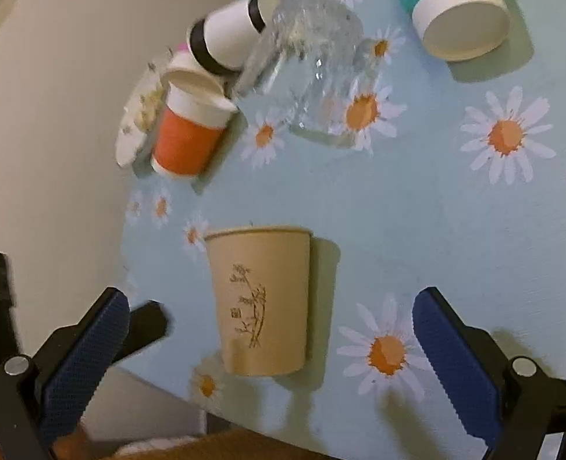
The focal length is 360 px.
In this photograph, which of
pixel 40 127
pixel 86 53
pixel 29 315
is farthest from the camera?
pixel 86 53

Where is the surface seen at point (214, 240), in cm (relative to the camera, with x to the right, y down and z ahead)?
(-4.2, 0.7, 21.7)

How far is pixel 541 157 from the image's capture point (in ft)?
0.464

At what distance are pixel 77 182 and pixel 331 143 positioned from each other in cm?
74.0

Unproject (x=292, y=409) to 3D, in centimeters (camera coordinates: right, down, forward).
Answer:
(0.8, 12.8, 23.0)

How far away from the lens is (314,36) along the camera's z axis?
21.7 cm

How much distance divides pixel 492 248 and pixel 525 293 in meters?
0.029

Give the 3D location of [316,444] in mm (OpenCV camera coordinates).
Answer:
(24, 145, 209)

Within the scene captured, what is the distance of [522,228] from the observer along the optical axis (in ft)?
0.479

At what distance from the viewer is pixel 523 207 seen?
147 millimetres

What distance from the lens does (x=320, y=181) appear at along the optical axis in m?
0.254

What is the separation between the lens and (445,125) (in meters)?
0.186

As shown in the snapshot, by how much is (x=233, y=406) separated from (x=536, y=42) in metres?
0.340

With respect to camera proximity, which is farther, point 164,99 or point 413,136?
point 164,99

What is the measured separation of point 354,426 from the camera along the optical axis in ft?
0.632

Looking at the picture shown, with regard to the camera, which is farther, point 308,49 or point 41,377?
point 308,49

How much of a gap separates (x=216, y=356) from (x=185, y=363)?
0.190 feet

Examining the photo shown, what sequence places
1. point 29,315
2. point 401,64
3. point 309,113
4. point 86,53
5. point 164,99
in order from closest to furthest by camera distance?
1. point 401,64
2. point 309,113
3. point 164,99
4. point 29,315
5. point 86,53

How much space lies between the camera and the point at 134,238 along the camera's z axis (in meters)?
0.514

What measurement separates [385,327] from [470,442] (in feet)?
0.279

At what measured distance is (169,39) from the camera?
100.8cm

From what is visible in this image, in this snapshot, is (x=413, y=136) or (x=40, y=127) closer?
(x=413, y=136)
